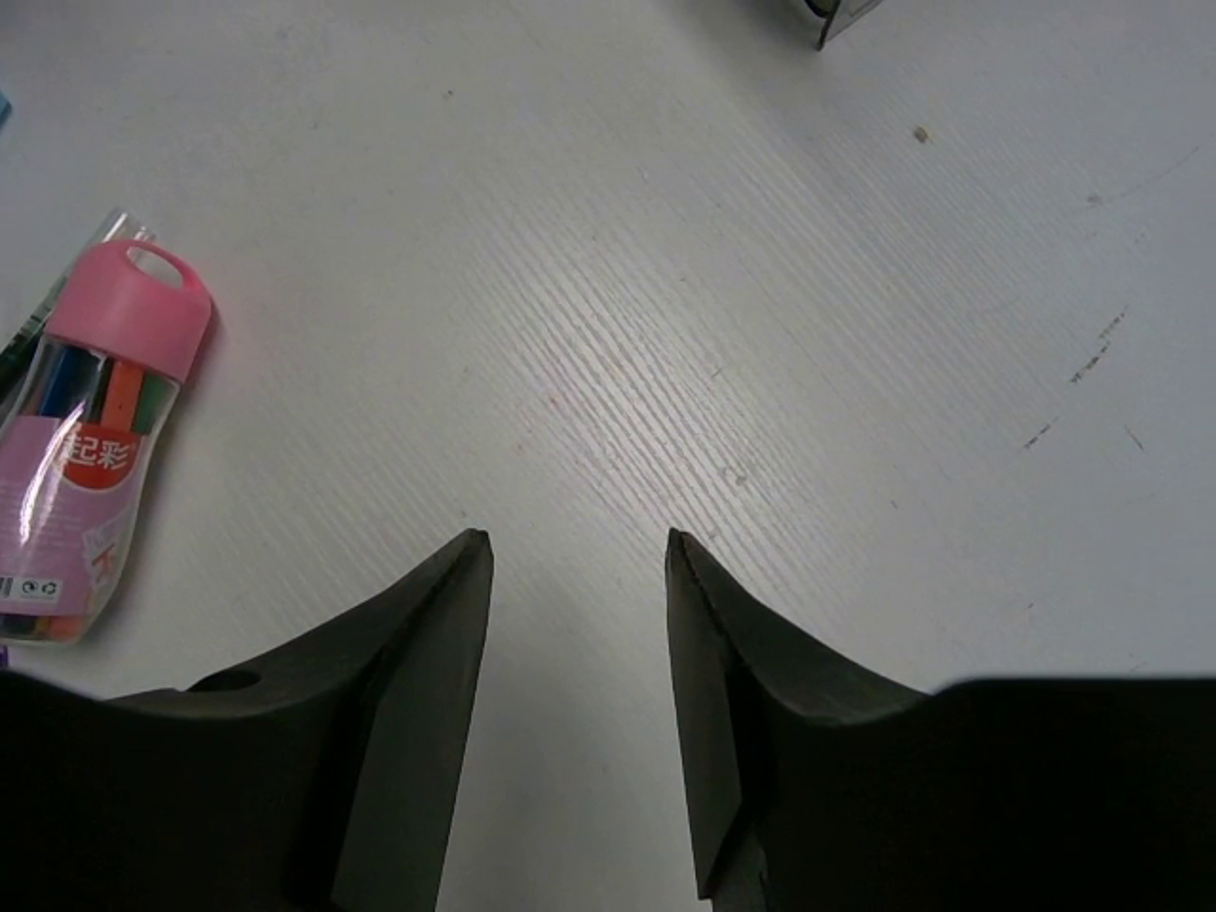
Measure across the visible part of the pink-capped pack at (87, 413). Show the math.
True span ≈ 13.8 cm
Opposite edges: (6, 643), (149, 240)
Span in the image = √((149 − 6)² + (643 − 240)²) = 428 px
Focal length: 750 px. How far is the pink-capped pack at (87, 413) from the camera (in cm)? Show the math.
Depth = focal length × true span ÷ span in the image = 750 × 13.8 ÷ 428 = 24.2 cm
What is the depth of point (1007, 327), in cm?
28.6
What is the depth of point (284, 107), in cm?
28.7
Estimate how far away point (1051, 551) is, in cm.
27.5
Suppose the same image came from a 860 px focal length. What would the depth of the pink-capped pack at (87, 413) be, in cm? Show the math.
Depth = focal length × true span ÷ span in the image = 860 × 13.8 ÷ 428 = 27.7 cm
